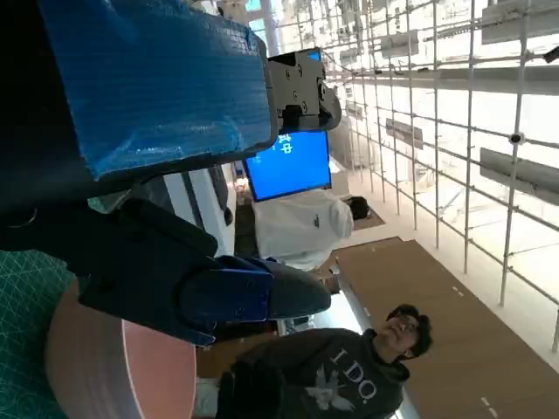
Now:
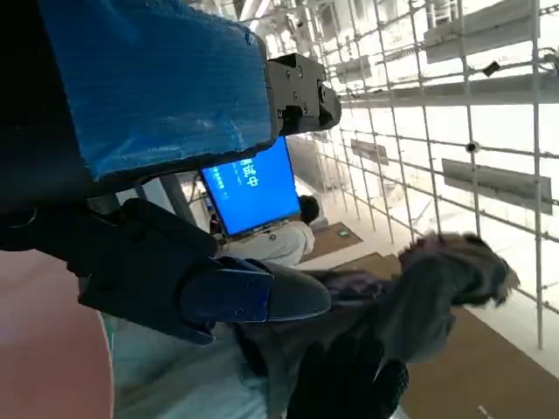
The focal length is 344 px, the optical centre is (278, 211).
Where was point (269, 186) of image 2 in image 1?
[302, 156]
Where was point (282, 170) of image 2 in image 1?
[317, 142]
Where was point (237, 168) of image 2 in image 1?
hidden
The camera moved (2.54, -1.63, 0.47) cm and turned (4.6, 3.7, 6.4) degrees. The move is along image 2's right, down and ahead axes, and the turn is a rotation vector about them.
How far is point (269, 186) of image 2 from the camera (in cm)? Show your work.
Same point in image 1: (302, 156)
Lens distortion: small
With the camera's turn undone = (302, 156) rotated by (-4.6, -3.7, -6.4) degrees = (275, 183)
Parallax in x = 275 - 269 = 6 px, too small to triangulate
Estimated depth ~ 137.2 cm
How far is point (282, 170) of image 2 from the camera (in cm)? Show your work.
Same point in image 1: (317, 142)
Lens distortion: small
With the camera's turn undone = (317, 142) rotated by (-4.6, -3.7, -6.4) degrees = (288, 168)
Parallax in x = 288 - 282 = 6 px, too small to triangulate
Estimated depth ~ 136.4 cm
